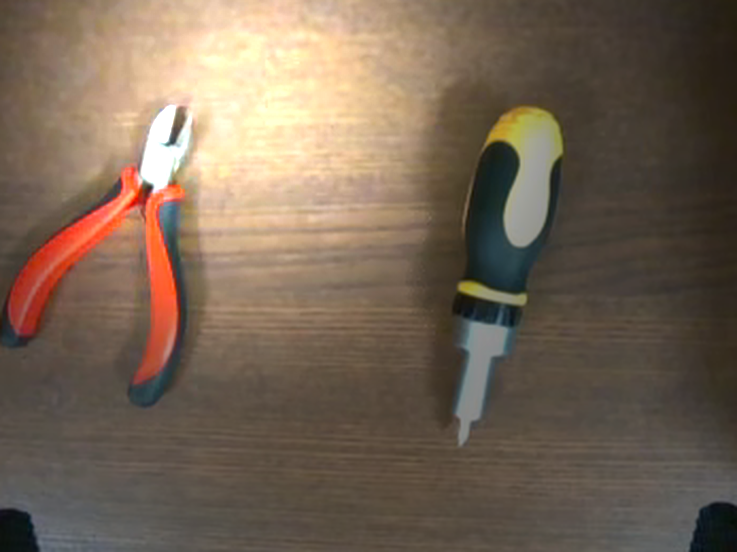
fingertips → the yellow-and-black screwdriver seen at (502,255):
15.1 centimetres
